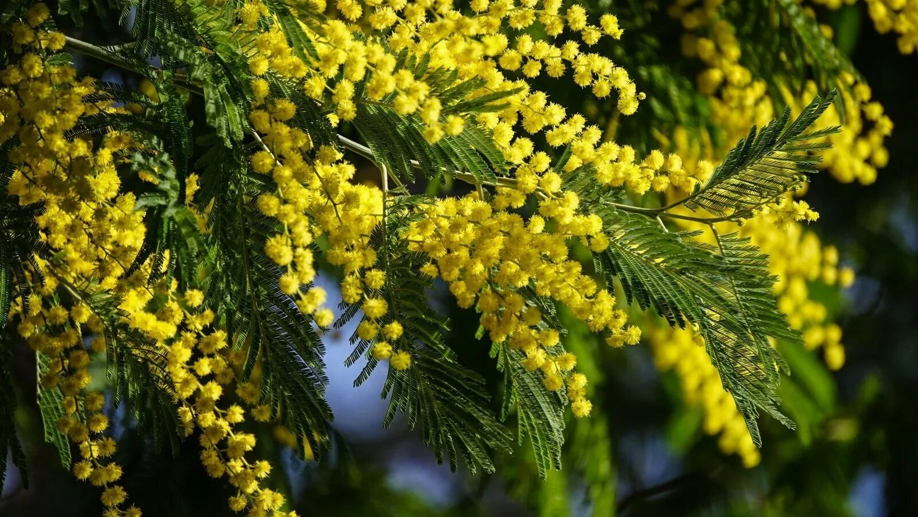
From the viewpoint of this photo, the yellow flower cluster at pixel (314, 209) is 39.2 cm away.
From where the picture was taken, the branch at pixel (349, 142) is about 42.4 cm away.
Pixel (26, 39) appears at a camera distance of 37.3 cm.
